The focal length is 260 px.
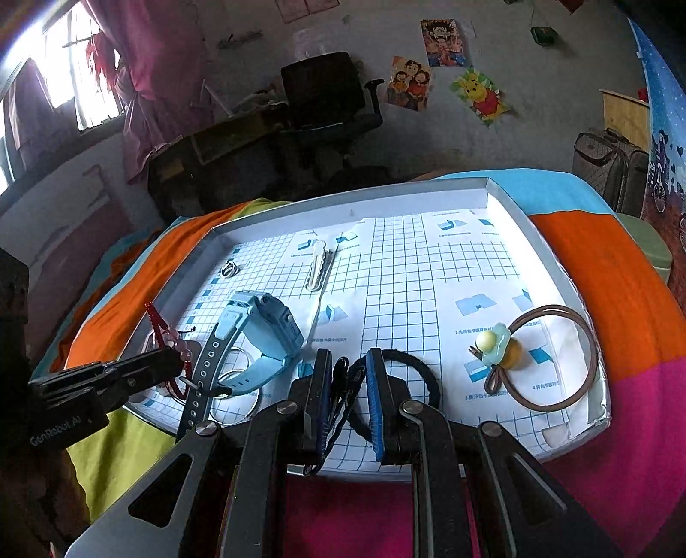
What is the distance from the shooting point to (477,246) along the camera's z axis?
202 millimetres

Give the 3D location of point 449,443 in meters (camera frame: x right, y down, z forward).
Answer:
(0.029, 0.043, 0.060)

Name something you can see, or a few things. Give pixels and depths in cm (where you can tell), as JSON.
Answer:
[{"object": "brown hair tie", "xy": [590, 339]}, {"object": "egg charm", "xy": [497, 344], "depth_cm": 11.8}, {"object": "watch", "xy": [262, 331], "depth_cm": 14.5}, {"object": "black braided hair tie", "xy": [425, 375]}, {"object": "red bracelet", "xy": [160, 324]}]

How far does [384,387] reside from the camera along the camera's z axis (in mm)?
90

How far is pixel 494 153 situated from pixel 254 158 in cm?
173.8

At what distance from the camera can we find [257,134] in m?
1.129

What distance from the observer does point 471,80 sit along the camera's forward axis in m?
1.162

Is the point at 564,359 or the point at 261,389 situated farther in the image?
the point at 261,389

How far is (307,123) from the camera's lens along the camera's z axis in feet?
4.498

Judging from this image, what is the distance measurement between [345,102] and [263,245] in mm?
1501

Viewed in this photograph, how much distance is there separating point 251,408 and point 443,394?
0.381ft

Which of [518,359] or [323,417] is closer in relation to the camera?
[323,417]

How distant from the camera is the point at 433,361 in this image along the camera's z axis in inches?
5.61

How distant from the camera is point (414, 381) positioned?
13.7 centimetres

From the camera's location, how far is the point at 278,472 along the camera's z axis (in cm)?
5.3

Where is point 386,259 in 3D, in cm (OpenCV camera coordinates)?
(3.6, -2.6, 22.1)

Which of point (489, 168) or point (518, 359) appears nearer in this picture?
point (518, 359)

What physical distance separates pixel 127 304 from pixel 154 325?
281 millimetres
